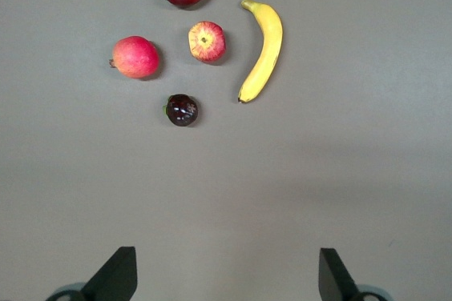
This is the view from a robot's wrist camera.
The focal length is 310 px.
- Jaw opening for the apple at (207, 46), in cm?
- Roughly 6.1 centimetres.
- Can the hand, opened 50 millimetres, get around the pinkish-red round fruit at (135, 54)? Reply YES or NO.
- NO
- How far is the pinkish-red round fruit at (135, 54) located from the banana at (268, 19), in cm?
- They're about 24.5 centimetres apart.
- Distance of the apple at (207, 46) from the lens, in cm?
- 54.2 centimetres.
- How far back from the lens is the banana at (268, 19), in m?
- Roughly 0.559 metres from the viewpoint.
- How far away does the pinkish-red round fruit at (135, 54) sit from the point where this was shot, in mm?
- Around 536 millimetres.
